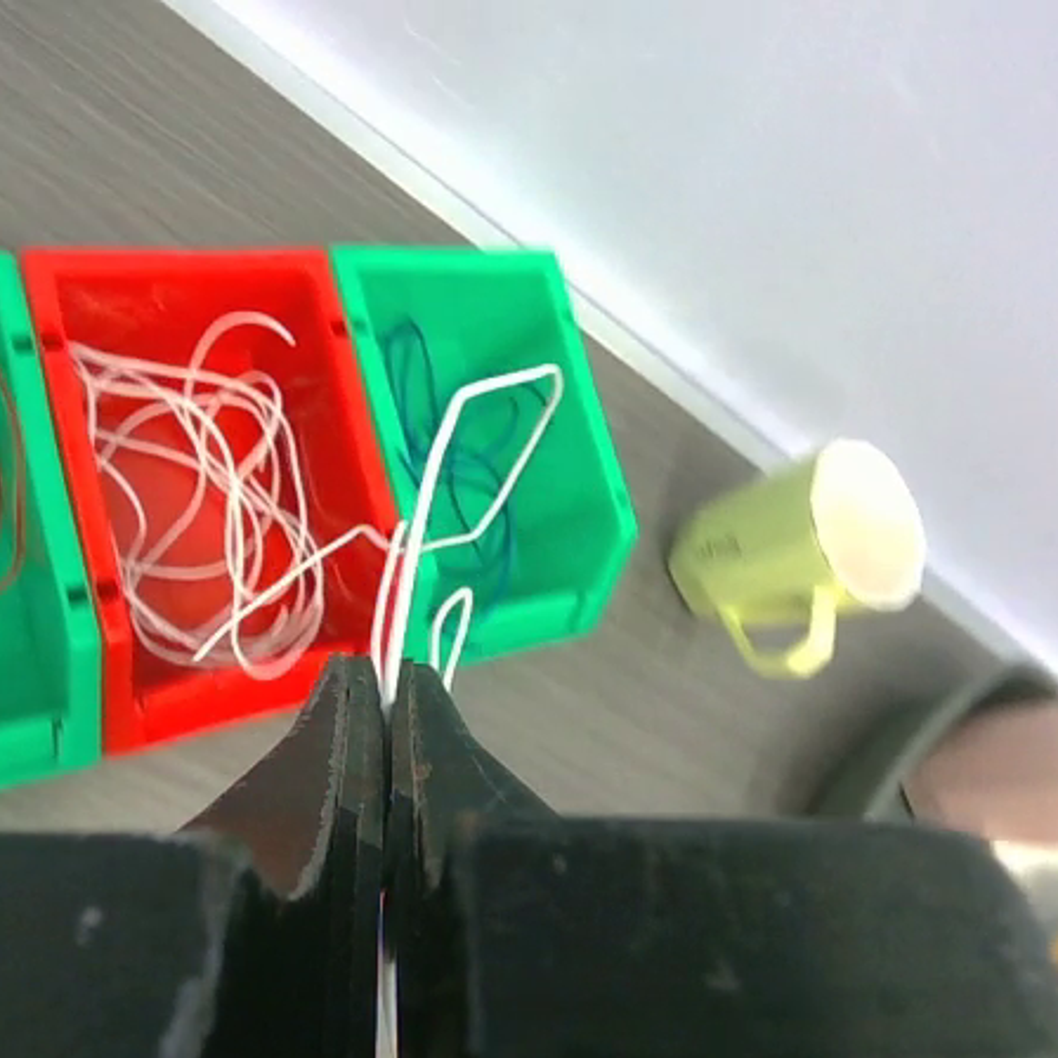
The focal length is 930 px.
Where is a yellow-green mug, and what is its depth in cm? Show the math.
Location: (811, 544)
Edge pixels: (719, 619), (903, 484)
Span in the image = √((903 - 719)² + (619 - 484)²) = 228 px
Actual span ≈ 11.4 cm
Depth = focal length × actual span / span in the image = 930 × 11.4 / 228 = 46.5 cm
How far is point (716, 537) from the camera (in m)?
0.492
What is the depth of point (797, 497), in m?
0.444
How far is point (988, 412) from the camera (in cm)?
53.2
